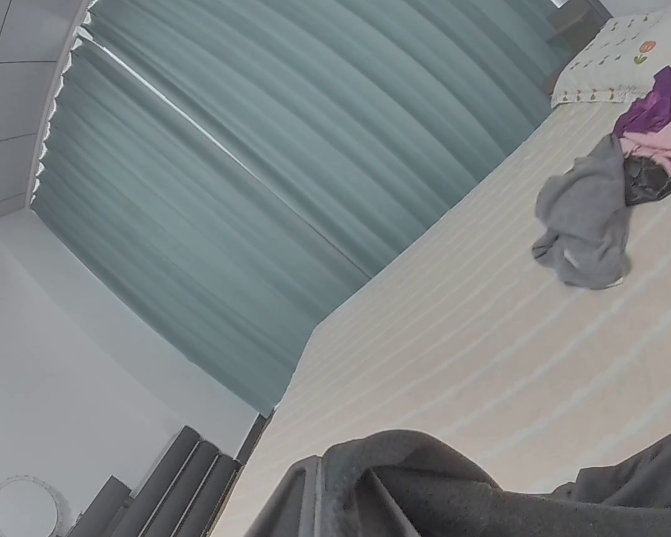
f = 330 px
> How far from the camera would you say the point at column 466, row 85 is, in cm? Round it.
141 centimeters
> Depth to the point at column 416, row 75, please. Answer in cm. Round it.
143 centimeters
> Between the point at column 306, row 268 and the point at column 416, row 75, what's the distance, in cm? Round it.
121 centimeters
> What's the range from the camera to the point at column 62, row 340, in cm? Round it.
206 centimeters
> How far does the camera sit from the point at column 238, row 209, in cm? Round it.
189 centimeters
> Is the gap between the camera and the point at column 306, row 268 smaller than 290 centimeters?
Yes
